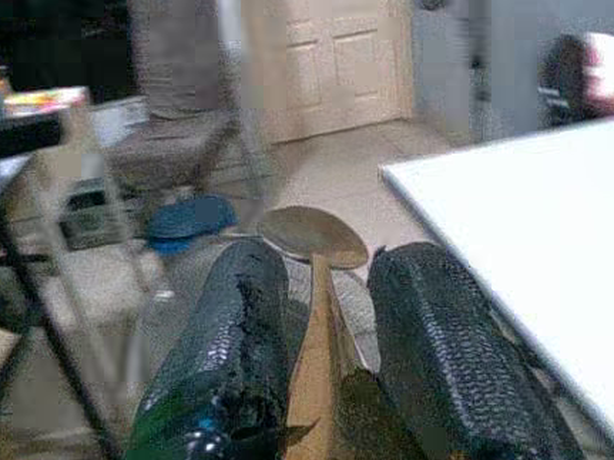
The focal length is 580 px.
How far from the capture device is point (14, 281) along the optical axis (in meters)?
0.859

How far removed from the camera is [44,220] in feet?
3.000

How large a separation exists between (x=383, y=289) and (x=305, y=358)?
0.050 ft

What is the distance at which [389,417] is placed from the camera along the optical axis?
7.4 centimetres

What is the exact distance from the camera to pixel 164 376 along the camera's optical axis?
6.4 cm

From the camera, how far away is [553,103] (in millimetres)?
876

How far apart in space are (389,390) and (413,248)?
2.2 cm

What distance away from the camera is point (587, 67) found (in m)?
0.876

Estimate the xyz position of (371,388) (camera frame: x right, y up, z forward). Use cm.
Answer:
(0.9, -2.2, 8.0)

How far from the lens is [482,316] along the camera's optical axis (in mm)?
72

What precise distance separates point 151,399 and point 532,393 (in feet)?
0.134

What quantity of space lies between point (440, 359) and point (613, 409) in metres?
0.271

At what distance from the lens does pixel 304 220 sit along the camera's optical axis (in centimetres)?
14.9

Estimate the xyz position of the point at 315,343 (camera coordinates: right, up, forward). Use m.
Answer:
(0.001, -0.017, 0.088)

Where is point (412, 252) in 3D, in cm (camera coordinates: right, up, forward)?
(1.6, -0.3, 8.6)

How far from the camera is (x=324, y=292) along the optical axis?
0.354 feet

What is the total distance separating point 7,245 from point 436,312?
88.1 centimetres
